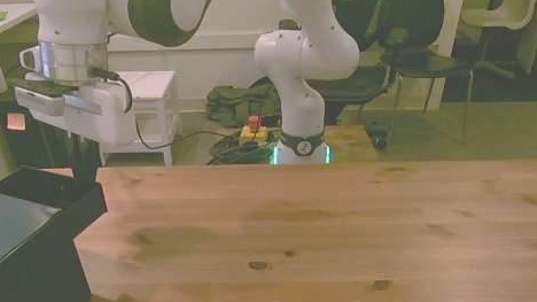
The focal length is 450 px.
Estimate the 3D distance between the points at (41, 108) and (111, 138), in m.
0.15
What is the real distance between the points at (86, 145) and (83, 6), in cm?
18.3
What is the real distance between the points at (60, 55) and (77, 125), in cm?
9.7
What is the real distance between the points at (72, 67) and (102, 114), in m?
0.07
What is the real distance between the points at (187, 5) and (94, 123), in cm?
19.5
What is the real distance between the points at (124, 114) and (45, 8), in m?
0.15
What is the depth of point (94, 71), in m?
0.58
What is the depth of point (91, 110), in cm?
59.2
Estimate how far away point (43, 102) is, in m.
0.65
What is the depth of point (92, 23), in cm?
56.5
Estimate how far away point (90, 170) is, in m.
0.66
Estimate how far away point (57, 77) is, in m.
0.57
